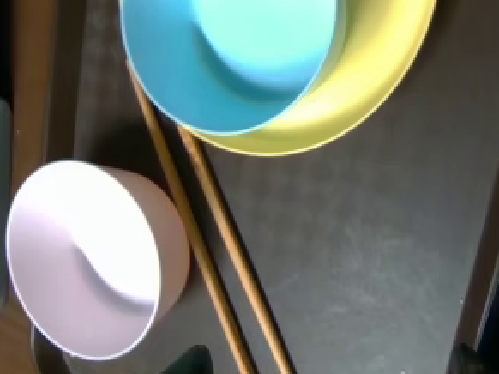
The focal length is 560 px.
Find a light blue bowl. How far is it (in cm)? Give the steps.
Location: (228, 12)
Edges: (122, 9), (336, 9)
Size in the image = 336 - 122 = 214 px
True size: about 11.0 cm
Depth = focal length * true size / size in the image = 560 * 11.0 / 214 = 28.8 cm
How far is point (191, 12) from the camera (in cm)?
31.6
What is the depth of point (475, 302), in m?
0.284
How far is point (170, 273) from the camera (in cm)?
31.9
